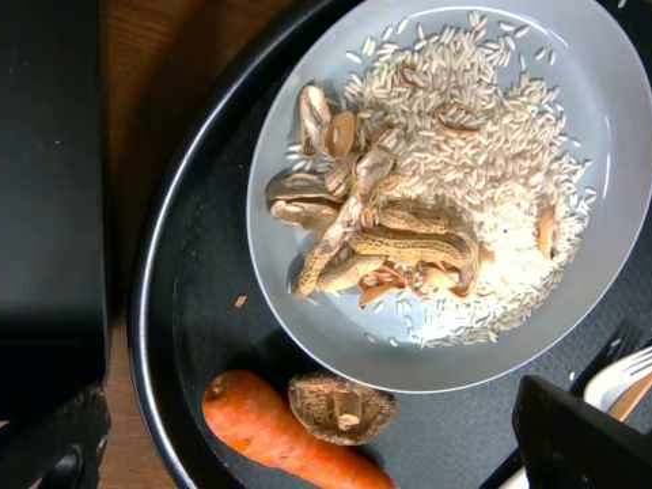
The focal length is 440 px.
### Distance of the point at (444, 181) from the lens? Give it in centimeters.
Around 18.8 centimeters

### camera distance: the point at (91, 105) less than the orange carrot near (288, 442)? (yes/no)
Yes

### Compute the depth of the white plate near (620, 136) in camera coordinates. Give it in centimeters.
Around 20.7 centimeters

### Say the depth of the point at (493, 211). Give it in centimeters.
Around 19.4 centimeters

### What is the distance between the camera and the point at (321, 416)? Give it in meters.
Around 0.221 meters

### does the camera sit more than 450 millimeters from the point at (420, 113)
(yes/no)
No

